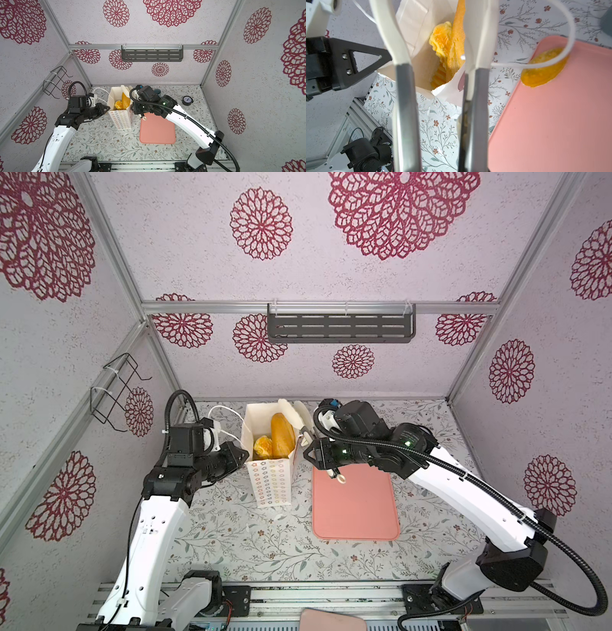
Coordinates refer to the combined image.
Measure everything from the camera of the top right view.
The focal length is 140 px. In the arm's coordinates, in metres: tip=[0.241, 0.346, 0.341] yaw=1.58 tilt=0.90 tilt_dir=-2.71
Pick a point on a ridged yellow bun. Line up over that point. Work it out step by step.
Ridged yellow bun: pixel (442, 41)
Going straight down, the gripper lands at: (495, 135)
Error right in the picture ~ -0.057 m
Error up in the picture ~ 0.170 m
Picture right, in the arm's axes = (cos(yaw), sin(yaw)) = (cos(1.58), sin(1.58)) = (-0.009, 1.000)
Picture up, in the arm's axes = (-sin(yaw), cos(yaw)) = (-1.000, -0.009)
Move = error right * picture right + error up * picture up = -0.057 * (-0.009, 1.000) + 0.170 * (-1.000, -0.009) = (-0.169, -0.059) m
Goal = tip + move = (0.241, 0.346) + (-0.169, -0.059) = (0.072, 0.287) m
Distance to move = sqrt((-0.169)**2 + (-0.059)**2) = 0.179 m
Lined up before moving (within 0.02 m)? 0.179 >= 0.02, so no
